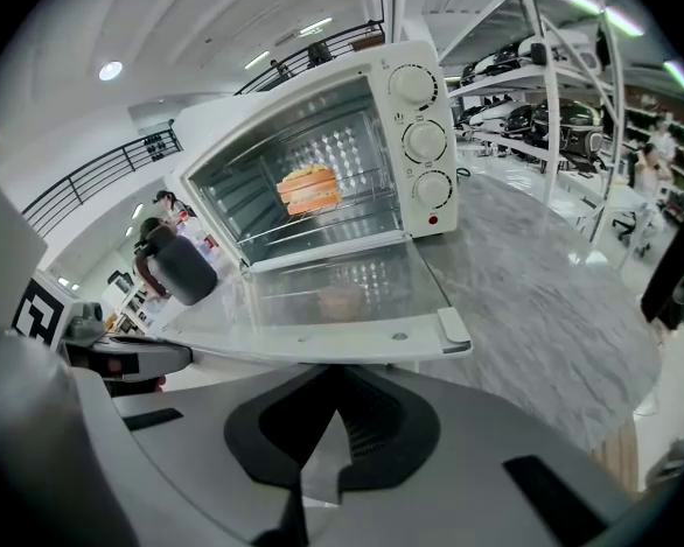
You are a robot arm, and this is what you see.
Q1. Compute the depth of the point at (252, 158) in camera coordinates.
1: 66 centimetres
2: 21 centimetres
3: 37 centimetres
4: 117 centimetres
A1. 3

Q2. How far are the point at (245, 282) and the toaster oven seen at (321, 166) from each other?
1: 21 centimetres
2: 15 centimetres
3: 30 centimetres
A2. 3

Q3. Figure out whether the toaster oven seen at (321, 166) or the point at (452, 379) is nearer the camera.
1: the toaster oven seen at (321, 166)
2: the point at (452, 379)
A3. 2

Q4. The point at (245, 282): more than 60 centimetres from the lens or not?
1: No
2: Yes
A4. 1

